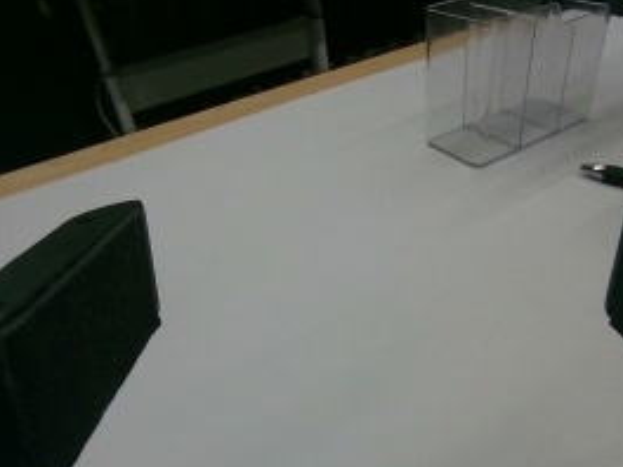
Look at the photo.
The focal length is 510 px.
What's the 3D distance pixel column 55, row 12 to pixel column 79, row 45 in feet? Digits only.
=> 0.4
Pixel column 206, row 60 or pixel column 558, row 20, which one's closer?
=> pixel column 558, row 20
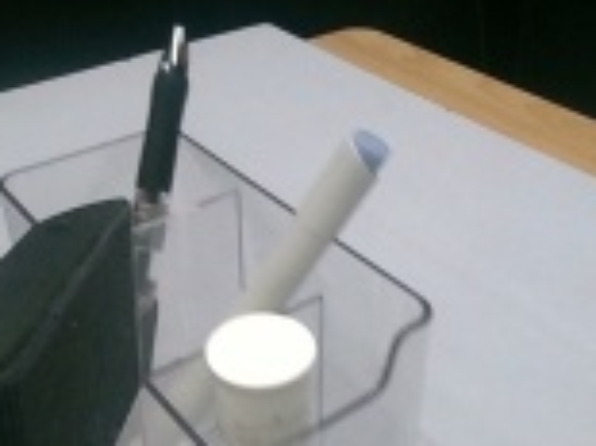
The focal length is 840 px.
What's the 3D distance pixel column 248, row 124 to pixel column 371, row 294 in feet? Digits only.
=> 1.0
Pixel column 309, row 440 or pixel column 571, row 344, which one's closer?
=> pixel column 309, row 440
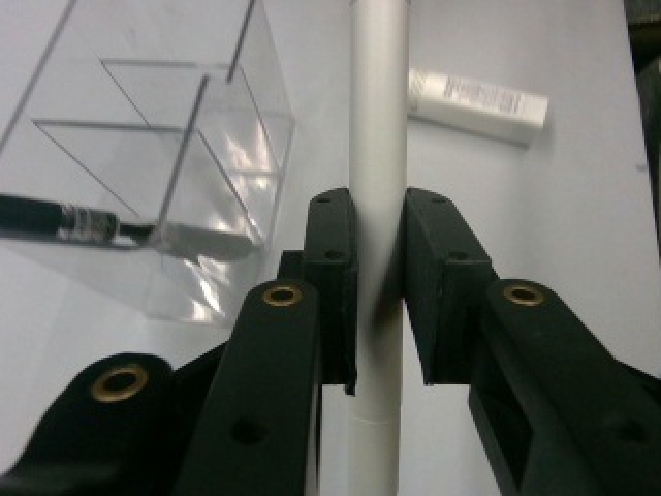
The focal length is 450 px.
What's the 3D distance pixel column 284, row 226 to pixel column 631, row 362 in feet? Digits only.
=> 0.6
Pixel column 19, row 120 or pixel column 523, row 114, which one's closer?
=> pixel column 19, row 120
